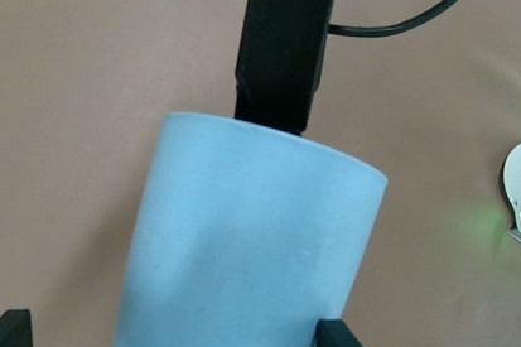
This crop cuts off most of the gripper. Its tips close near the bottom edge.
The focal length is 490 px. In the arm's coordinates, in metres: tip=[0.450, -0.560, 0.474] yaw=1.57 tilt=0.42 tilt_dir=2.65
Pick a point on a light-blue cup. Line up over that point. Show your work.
Light-blue cup: pixel (256, 217)
Where the gripper would land: (175, 341)
Offset right in the picture ≈ 0.018 m
Offset up in the picture ≈ 0.036 m
Picture right, in the arm's axes = (cos(yaw), sin(yaw)) = (cos(1.57), sin(1.57)) = (0.001, 1.000)
Picture up, in the arm's axes = (-sin(yaw), cos(yaw)) = (-1.000, 0.001)
Move = offset right × picture right + offset up × picture up = 0.018 × (0.001, 1.000) + 0.036 × (-1.000, 0.001) = (-0.036, 0.018) m
New position = tip + move = (0.450, -0.560) + (-0.036, 0.018) = (0.414, -0.542) m
Distance to move = √((-0.036)² + 0.018²) = 0.040 m
Lined up before the move (within 0.02 m)? 0.040 ≥ 0.02, so no
